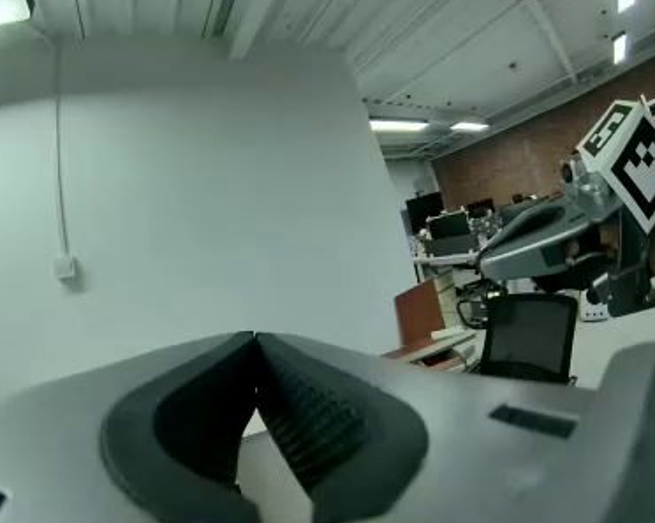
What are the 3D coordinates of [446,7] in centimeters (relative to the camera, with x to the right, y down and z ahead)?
(110.7, -191.5, 154.6)

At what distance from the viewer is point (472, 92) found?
3616mm

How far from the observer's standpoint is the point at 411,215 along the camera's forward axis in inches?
219.48

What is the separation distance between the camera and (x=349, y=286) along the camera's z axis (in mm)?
1610

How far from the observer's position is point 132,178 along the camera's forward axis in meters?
0.90

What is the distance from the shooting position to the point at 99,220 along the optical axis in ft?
2.69

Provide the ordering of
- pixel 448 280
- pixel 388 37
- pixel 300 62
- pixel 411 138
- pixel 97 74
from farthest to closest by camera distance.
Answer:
pixel 411 138 → pixel 448 280 → pixel 388 37 → pixel 300 62 → pixel 97 74

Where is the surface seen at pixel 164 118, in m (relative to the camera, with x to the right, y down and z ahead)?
(-0.757, -0.669, 0.977)

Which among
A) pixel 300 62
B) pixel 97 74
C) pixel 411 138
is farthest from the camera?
pixel 411 138

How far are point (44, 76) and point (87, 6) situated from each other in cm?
40.9

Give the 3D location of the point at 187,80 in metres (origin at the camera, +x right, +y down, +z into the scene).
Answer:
(-0.698, -0.942, 1.039)

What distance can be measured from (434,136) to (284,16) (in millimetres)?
5092

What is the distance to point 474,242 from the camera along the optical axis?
372.3cm

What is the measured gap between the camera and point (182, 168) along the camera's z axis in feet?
3.40

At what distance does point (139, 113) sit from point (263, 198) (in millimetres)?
754

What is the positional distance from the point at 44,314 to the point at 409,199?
615.9 centimetres

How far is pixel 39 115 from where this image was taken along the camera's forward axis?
1.978ft

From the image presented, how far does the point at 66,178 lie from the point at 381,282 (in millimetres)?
1818

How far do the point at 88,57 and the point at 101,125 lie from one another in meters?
0.44

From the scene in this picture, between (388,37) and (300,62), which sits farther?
(388,37)

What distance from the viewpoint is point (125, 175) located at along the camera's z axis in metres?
0.88

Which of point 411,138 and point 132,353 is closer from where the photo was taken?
point 132,353

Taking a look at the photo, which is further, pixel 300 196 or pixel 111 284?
pixel 300 196
